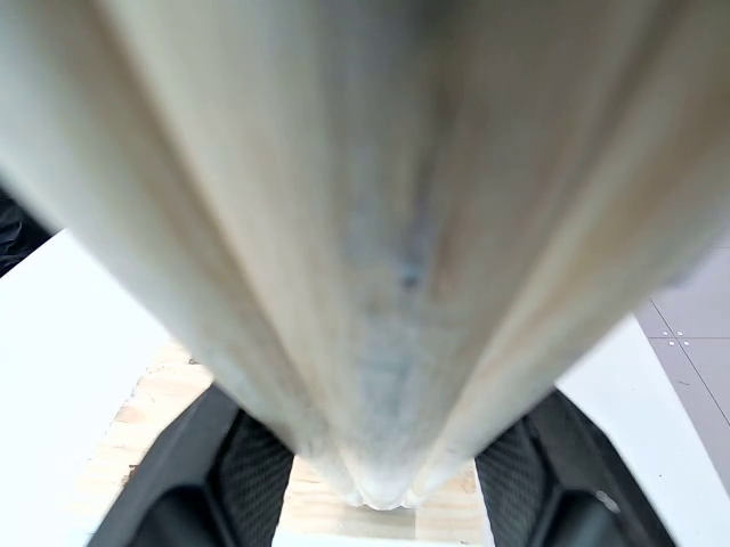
camera depth of point 423,90: 4 cm
direct distance point 362,256–point 423,90: 2 cm
shallower of point 164,431 and point 421,67: point 421,67
point 462,64 distance from viewpoint: 4 cm
